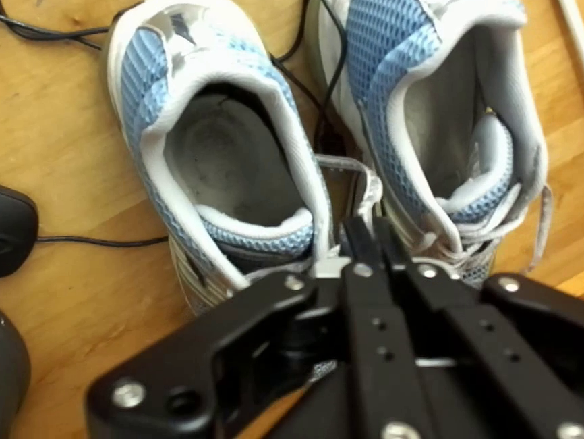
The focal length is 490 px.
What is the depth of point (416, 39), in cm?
19.3
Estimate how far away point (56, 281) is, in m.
0.318
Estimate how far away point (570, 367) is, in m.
0.107
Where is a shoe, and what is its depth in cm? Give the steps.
Position in the image: (433, 100)
Opposite edges: (348, 129), (533, 101)
Size in pixels = √((533 - 348)² + (129 - 101)²) = 187 px
Actual size ≈ 9.2 cm
Depth = focal length × actual size / size in pixels = 490 × 9.2 / 187 = 24.1 cm
